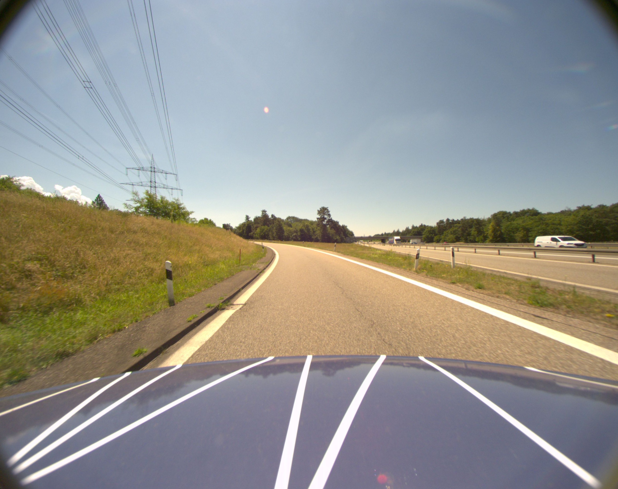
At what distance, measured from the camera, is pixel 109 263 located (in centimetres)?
707

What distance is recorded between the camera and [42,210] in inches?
324

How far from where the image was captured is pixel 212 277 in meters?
9.77

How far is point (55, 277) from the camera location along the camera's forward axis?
5.55 meters

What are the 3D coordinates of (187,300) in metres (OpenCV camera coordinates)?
(-3.40, 1.47, 6.01)

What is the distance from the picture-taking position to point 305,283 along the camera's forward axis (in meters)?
8.61

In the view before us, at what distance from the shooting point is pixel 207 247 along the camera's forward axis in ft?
57.3

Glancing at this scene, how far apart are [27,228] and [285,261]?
533 inches

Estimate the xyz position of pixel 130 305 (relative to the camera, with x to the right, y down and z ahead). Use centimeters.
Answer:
(-441, 144, 532)

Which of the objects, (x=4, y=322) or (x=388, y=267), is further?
(x=388, y=267)

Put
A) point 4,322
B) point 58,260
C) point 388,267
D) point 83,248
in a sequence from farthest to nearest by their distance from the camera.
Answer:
point 388,267 → point 83,248 → point 58,260 → point 4,322

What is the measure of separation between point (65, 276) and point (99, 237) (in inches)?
142

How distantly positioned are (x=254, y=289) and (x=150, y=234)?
875cm

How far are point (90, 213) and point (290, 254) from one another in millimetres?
17792

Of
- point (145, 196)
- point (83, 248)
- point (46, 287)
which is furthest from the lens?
point (145, 196)

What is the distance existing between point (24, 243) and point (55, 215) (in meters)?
3.29

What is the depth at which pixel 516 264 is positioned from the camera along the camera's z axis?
1293 centimetres

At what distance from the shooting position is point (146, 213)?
27467mm

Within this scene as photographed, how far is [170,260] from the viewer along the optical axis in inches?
386

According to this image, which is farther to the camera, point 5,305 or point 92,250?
point 92,250

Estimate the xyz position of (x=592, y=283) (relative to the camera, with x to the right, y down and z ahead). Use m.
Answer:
(9.25, 1.21, 7.12)

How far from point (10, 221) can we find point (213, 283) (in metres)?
6.12
